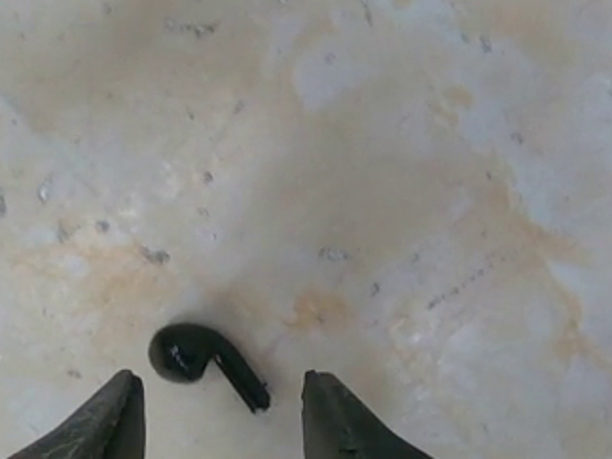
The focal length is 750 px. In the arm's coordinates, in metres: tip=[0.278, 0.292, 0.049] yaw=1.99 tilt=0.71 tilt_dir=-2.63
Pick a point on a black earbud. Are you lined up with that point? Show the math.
Black earbud: pixel (184, 346)
Where the gripper would land if lowered vertically: (239, 345)
Offset right in the picture ≈ -0.013 m
Offset up in the picture ≈ 0.000 m
Picture right, in the arm's axes = (cos(yaw), sin(yaw)) = (cos(1.99), sin(1.99)) = (-0.407, 0.913)
Picture up, in the arm's axes = (-sin(yaw), cos(yaw)) = (-0.913, -0.407)
Move = offset right * picture right + offset up * picture up = -0.013 * (-0.407, 0.913) + 0.000 * (-0.913, -0.407) = (0.005, -0.012) m
Target = tip + move = (0.278, 0.292) + (0.005, -0.012) = (0.283, 0.280) m
Length of the move = sqrt(0.005^2 + (-0.012)^2) = 0.013 m
Lined up (within 0.02 m)? 0.013 < 0.02, so yes
